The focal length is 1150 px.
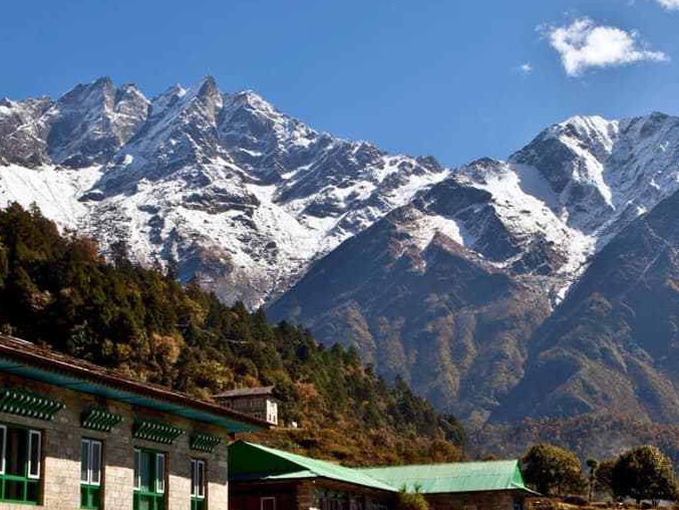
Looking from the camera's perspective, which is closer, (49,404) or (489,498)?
(49,404)

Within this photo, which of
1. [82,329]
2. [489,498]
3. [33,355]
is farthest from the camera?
[82,329]

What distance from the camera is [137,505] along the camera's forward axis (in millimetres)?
32706

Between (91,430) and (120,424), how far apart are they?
136 cm

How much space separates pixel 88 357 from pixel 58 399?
163ft

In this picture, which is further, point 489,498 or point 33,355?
point 489,498

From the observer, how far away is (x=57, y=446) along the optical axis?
29114 millimetres

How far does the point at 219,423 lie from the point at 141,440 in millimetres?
4420

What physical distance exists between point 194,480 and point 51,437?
8.19 meters

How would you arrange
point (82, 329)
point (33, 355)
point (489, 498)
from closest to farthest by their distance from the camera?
point (33, 355) < point (489, 498) < point (82, 329)

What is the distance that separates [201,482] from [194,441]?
1.53 m

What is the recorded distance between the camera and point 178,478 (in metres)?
35.1

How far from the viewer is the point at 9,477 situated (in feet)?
89.6

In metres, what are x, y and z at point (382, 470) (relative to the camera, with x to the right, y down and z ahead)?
(2.39, 11.86, 63.36)

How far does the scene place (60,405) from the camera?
29128 millimetres

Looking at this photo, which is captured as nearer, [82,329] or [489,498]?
[489,498]

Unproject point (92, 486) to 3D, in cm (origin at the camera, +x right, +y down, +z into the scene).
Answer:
(-650, 610, 3068)

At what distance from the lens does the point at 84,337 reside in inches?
3094

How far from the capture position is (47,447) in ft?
94.2

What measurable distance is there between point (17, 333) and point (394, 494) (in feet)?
104

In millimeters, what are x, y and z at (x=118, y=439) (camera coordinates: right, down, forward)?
(-6038, 5053, 31880)

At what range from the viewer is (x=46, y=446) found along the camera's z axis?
28.7 m

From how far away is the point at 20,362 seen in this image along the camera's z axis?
2625 cm
